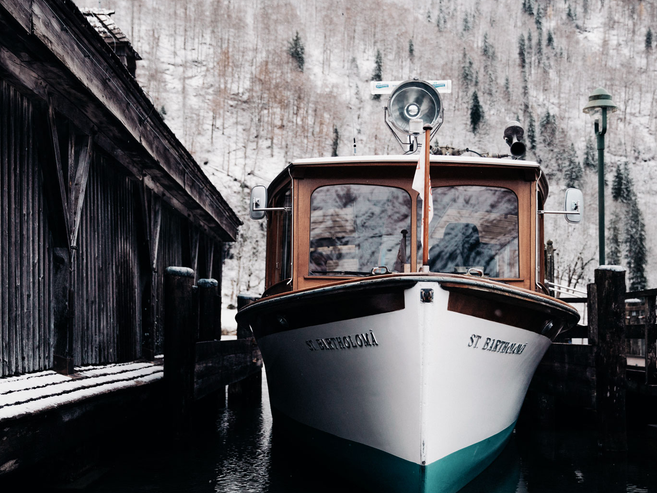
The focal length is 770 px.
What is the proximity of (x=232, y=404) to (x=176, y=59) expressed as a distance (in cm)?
6144

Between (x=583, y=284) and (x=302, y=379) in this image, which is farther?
(x=583, y=284)

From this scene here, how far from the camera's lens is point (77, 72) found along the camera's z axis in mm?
6280

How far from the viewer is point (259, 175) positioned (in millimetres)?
61004

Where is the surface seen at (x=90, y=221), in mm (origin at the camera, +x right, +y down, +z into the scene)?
(-2685, -283, 8673)

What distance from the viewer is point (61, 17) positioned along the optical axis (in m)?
5.86

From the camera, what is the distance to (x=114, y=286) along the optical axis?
31.3 ft

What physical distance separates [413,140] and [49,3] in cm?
406

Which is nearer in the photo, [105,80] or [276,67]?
[105,80]

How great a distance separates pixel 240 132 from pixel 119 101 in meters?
58.7

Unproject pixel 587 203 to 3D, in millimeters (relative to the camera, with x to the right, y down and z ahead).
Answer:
(22691, -3752, 67970)

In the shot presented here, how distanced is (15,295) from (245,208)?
52435 millimetres

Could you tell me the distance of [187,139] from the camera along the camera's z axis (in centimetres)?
6349

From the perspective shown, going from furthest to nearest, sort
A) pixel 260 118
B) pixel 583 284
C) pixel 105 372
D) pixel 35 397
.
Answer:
1. pixel 260 118
2. pixel 583 284
3. pixel 105 372
4. pixel 35 397

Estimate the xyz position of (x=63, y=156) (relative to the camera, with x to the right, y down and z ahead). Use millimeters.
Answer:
(-2581, -875, 7498)

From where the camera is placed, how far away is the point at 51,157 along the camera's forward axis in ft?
22.0

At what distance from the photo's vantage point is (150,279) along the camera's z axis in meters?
10.6

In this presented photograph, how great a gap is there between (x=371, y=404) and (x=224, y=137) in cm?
5973

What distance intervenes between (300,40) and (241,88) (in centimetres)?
1156

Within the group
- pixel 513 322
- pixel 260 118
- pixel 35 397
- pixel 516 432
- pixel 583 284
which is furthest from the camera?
pixel 260 118

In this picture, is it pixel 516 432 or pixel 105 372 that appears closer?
pixel 105 372

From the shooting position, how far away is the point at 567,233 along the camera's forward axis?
63.1 meters

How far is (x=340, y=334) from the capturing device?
6236 millimetres
